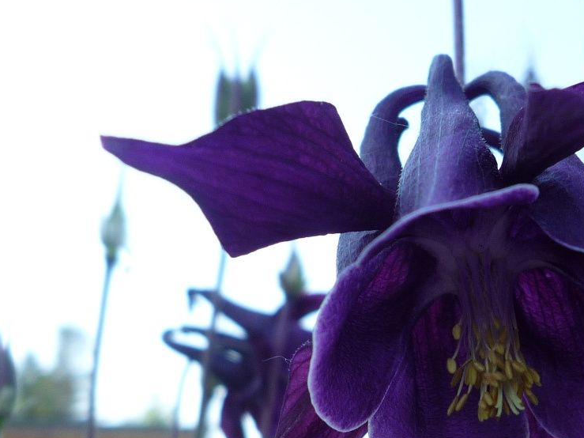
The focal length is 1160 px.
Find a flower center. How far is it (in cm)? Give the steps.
Pixel: (488, 346)
Edges: (477, 259), (497, 416)
Size in the image = √((497 − 477)² + (416 − 259)²) = 158 px
Actual size ≈ 1.4 cm
Depth = focal length × actual size ÷ size in the image = 1160 × 1.4 ÷ 158 = 10.3 cm
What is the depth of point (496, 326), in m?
0.100
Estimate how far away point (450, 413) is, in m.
0.099
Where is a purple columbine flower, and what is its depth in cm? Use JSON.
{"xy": [476, 293], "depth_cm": 10.0}
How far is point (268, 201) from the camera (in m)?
0.086
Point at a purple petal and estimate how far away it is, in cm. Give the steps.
Pixel: (269, 177)
Edges: (103, 144), (391, 194)
Size in the image = √((391 − 103)² + (194 − 144)²) = 292 px
Actual size ≈ 2.2 cm
Depth = focal length × actual size ÷ size in the image = 1160 × 2.2 ÷ 292 = 8.7 cm
